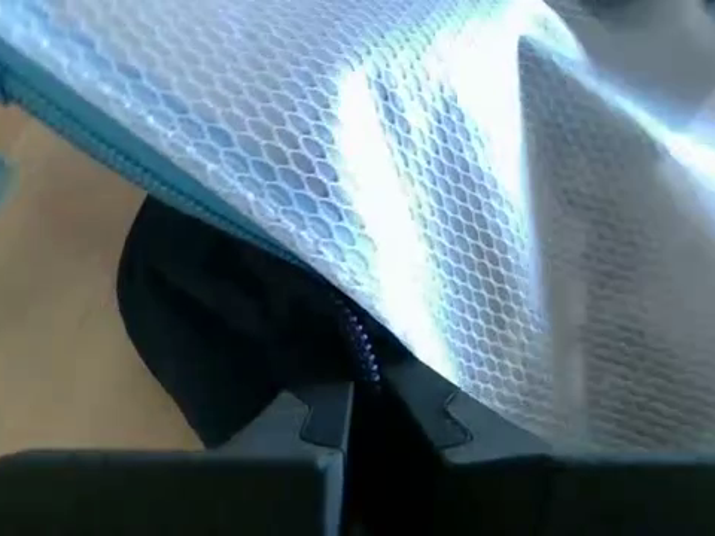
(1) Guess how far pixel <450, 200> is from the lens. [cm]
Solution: 11.6cm.
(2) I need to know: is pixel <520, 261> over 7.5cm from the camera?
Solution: yes
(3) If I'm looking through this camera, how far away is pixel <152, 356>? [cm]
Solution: Estimated at 11.7cm.
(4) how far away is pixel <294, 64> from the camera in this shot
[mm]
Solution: I'd say 97mm.
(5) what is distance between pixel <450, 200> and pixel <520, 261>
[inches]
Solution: Roughly 1.0in.
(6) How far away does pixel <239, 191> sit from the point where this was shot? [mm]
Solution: 84mm from the camera.
